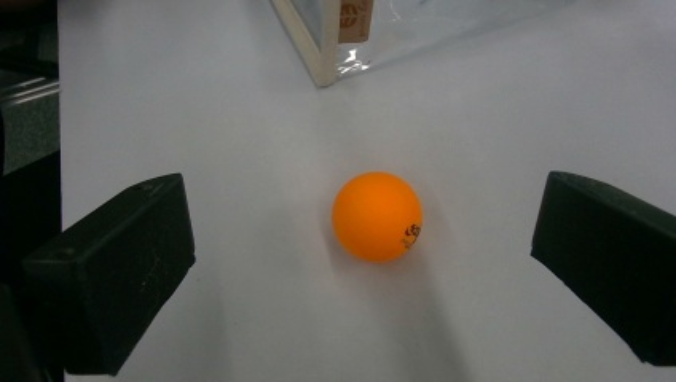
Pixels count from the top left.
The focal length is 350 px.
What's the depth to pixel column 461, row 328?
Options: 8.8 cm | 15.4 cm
15.4 cm
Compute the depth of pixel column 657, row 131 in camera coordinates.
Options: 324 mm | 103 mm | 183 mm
183 mm
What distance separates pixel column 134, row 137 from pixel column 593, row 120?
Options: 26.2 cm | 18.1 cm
26.2 cm
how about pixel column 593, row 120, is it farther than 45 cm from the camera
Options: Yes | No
No
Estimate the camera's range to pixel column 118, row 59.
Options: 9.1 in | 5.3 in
9.1 in
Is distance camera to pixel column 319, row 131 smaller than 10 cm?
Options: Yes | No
No
